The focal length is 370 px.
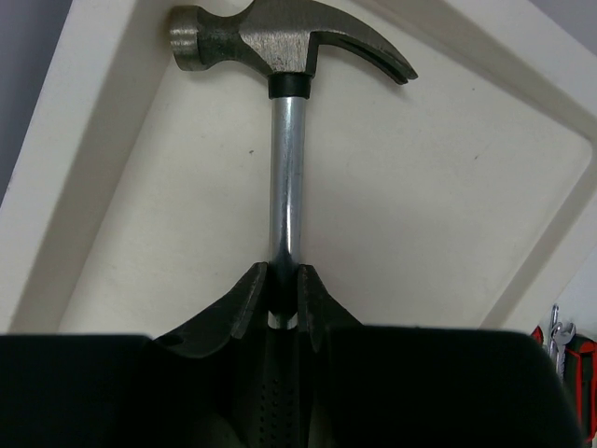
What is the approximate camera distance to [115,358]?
0.108 ft

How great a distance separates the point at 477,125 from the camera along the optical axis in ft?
0.451

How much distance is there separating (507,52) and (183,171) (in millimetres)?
124

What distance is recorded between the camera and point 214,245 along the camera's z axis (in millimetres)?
148

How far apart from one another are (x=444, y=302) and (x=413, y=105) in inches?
3.23

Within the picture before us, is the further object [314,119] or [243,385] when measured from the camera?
[314,119]

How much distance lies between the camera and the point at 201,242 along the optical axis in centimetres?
14.8

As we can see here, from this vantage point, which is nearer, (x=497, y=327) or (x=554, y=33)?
(x=554, y=33)

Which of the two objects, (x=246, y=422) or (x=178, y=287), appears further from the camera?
(x=178, y=287)

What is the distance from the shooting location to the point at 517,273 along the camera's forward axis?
152 mm

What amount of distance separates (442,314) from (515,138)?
0.077 meters

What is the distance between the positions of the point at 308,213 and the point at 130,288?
3.21 inches

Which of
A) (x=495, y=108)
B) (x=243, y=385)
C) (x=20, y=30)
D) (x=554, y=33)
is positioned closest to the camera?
(x=243, y=385)

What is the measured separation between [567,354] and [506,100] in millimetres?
423

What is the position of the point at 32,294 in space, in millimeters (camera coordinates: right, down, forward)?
(-86, 21, 118)

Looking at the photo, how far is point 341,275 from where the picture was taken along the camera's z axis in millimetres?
151

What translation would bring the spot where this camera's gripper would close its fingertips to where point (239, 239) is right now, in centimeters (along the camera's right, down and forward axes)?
(-1.7, -1.3, -0.1)

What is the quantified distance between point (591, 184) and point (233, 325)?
0.145 meters

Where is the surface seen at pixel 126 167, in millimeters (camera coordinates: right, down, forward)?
(-60, -22, 130)

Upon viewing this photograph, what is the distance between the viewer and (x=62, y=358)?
33 mm

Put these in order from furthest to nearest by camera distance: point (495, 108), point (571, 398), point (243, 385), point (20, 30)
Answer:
point (571, 398) → point (20, 30) → point (495, 108) → point (243, 385)

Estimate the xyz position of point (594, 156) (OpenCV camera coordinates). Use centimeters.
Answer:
(11.5, -2.8, 13.8)

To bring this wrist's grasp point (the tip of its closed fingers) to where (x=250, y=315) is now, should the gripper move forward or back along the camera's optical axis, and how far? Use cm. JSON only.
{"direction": "back", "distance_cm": 5.8}

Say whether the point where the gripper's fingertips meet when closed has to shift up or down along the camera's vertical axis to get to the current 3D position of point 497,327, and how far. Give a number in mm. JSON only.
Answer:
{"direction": "down", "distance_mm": 24}

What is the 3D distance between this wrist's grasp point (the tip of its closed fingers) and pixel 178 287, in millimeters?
44

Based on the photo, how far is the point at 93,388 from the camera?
3.1 cm

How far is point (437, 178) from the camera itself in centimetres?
14.1
